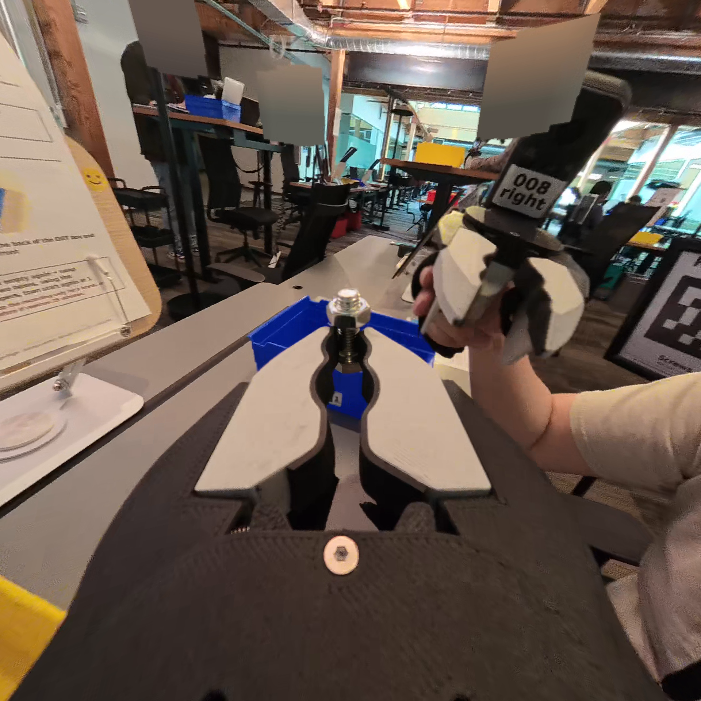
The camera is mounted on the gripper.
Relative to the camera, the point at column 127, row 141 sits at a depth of 4.160 m.
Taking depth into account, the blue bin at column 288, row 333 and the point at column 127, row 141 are 5.533 m apart.
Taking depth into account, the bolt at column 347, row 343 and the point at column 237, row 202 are 3.296 m apart.
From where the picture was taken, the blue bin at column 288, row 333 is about 0.580 m away.
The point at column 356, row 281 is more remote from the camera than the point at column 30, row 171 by 0.864 m.
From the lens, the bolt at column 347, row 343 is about 0.127 m away.
